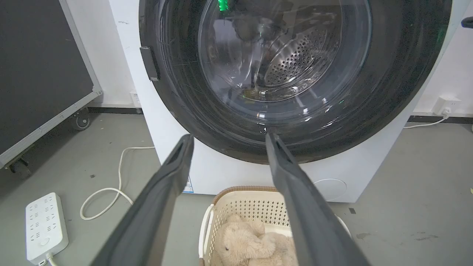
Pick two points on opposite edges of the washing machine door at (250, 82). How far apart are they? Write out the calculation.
Real size ≈ 47.9 cm
Opposite edges: (153, 82), (424, 82)
Size in the image = 424 − 153 = 271 px
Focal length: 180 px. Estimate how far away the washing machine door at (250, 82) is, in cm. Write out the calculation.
Distance = focal length × real size / size in the image = 180 × 47.9 / 271 = 31.8 cm
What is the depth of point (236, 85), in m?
0.409
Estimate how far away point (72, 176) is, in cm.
72.2
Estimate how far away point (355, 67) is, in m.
0.337
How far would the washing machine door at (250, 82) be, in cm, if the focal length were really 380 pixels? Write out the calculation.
Distance = focal length × real size / size in the image = 380 × 47.9 / 271 = 67.2 cm
